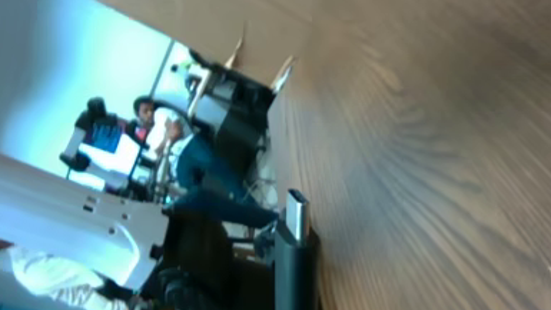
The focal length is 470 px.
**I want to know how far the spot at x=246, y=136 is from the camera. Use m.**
approx. 3.68 metres

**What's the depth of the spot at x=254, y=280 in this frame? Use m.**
approx. 0.45 metres

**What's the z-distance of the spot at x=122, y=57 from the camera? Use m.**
approx. 4.00 metres

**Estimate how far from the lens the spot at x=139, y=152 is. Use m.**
approx. 3.16 metres

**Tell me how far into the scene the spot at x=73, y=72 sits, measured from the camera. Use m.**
approx. 4.01 metres

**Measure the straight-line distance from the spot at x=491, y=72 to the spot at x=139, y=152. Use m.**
approx. 3.00 metres

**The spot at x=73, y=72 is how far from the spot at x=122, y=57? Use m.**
approx. 0.42 metres

